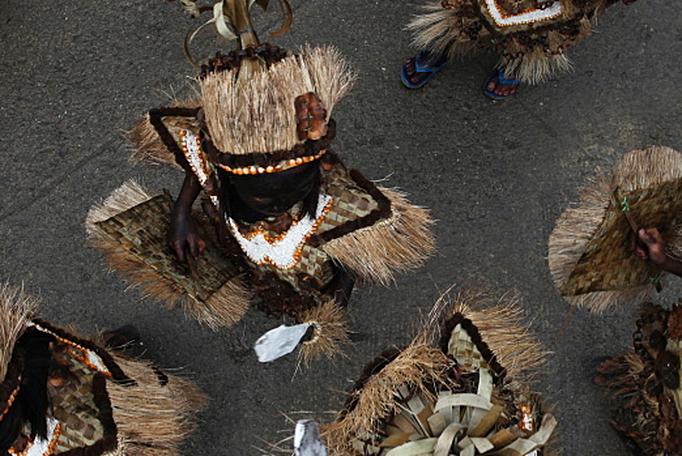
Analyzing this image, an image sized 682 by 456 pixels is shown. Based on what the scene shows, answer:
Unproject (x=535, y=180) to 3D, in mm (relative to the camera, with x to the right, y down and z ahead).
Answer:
(912, -229, 3631)

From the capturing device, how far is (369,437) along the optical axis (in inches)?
80.6

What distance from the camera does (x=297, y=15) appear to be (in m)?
3.90

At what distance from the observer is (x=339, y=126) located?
3.67 m

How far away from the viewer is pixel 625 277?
8.33 feet

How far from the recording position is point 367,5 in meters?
3.93

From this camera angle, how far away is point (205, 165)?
7.60 ft

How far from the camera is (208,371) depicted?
330cm

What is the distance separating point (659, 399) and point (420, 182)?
1.46 metres

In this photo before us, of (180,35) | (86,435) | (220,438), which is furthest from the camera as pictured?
(180,35)

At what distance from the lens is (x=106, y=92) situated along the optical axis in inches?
147

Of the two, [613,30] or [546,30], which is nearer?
[546,30]

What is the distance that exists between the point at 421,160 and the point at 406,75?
1.43ft

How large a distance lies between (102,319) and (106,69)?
131 cm

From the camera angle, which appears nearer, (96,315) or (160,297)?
(160,297)

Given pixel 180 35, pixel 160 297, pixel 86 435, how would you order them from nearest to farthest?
1. pixel 86 435
2. pixel 160 297
3. pixel 180 35

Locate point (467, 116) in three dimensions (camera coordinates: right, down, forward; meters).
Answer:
(0.61, -0.55, 3.71)

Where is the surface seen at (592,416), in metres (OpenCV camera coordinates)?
(1.04, 0.77, 3.27)

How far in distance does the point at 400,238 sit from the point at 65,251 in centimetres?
181

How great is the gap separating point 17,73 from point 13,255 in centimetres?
100

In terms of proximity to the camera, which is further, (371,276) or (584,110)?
(584,110)

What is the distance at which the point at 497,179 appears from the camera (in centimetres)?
362

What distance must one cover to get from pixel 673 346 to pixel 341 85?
1.35 metres
